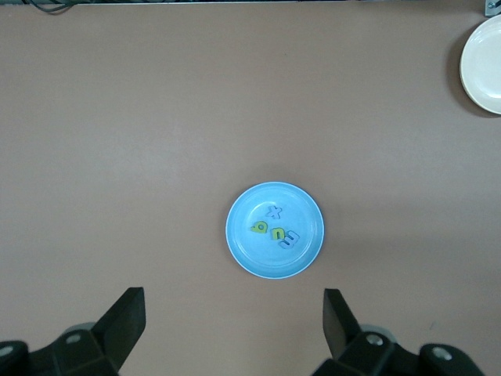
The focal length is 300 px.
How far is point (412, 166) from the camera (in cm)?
63.5
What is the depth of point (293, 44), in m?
0.627
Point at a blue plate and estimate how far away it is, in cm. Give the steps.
Location: (258, 255)
Edge pixels: (225, 230), (324, 230)
Size in the image = 324 − 225 = 99 px
Real size ≈ 20.1 cm
Depth = focal length × real size / size in the image = 300 × 20.1 / 99 = 60.9 cm
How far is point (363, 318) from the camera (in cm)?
64.8
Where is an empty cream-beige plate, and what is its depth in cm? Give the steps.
Location: (484, 55)
Edge pixels: (480, 24), (480, 106)
Size in the image = 106 − 24 = 82 px
Real size ≈ 15.8 cm
Depth = focal length × real size / size in the image = 300 × 15.8 / 82 = 57.8 cm
